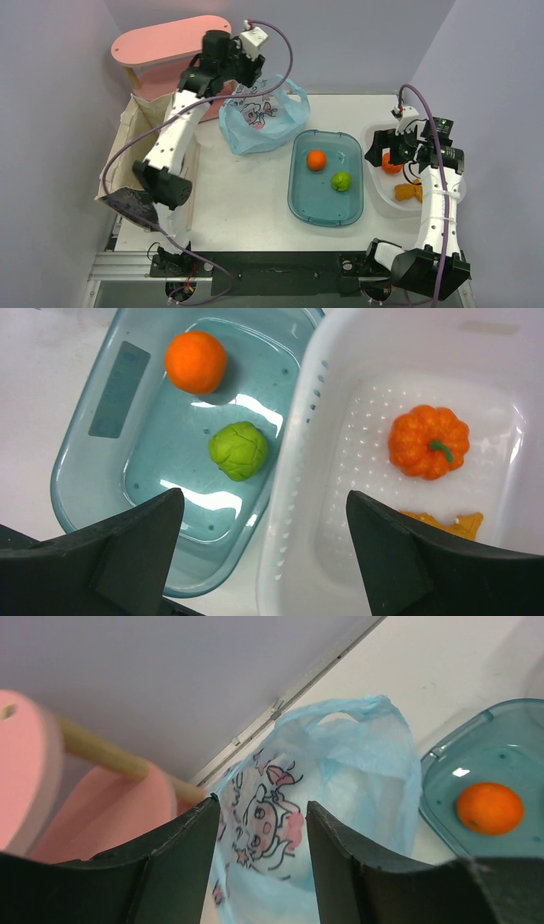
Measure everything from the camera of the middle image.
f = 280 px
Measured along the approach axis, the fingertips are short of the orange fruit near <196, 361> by 20.7 centimetres.
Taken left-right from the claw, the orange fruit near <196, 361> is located 7.9 centimetres left.
